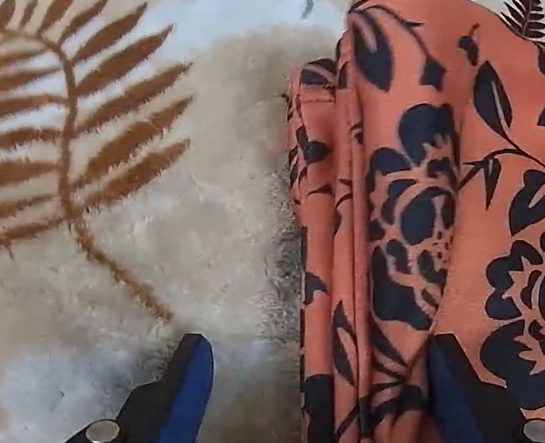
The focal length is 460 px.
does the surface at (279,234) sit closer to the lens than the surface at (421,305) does No.
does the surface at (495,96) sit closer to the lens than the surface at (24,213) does No.
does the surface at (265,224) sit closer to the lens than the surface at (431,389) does No.
